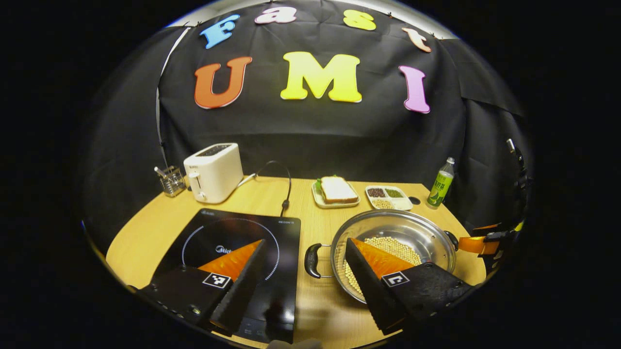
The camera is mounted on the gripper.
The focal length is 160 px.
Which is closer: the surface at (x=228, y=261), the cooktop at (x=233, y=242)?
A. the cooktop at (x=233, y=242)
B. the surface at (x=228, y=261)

B

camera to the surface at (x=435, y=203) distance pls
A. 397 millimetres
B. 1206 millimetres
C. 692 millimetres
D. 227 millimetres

A

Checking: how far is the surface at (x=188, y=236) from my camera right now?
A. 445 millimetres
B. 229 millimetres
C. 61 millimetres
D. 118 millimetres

B

